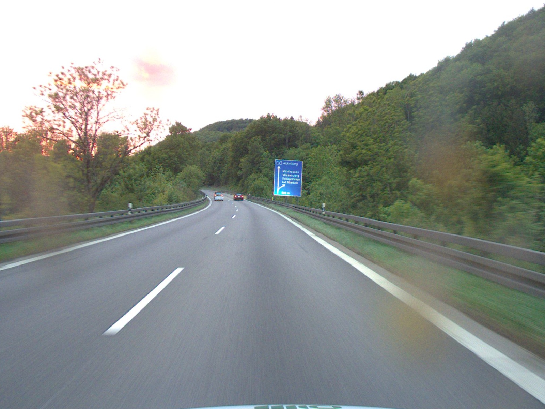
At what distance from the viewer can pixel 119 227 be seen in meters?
26.1

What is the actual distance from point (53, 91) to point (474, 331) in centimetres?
4730

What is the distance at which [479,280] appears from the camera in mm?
8154

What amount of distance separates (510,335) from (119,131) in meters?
49.7

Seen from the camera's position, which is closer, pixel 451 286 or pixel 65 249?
pixel 451 286

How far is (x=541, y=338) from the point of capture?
5795mm

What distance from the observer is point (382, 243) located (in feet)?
54.5

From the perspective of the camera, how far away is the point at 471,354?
5687 mm

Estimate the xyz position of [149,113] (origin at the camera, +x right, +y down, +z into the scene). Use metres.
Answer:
(-11.43, -8.07, 51.02)

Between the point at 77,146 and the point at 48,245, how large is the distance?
116ft

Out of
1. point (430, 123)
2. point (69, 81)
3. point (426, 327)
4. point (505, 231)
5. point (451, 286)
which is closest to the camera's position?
point (426, 327)

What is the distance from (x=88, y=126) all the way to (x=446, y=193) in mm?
29169

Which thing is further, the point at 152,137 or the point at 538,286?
the point at 152,137

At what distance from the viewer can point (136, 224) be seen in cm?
3025

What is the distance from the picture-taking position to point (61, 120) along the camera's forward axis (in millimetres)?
46393

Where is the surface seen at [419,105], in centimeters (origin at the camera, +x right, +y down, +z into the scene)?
(1103, -712, 4142)

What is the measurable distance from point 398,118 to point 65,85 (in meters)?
29.9

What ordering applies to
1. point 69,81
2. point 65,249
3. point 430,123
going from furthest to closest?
point 69,81, point 430,123, point 65,249

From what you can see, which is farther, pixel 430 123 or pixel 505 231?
pixel 430 123

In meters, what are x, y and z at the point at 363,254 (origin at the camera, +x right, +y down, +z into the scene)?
(2.58, 1.36, 15.57)

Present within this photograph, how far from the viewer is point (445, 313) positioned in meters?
7.73

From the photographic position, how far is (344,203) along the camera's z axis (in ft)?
177

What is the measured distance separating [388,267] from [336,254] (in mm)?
3293
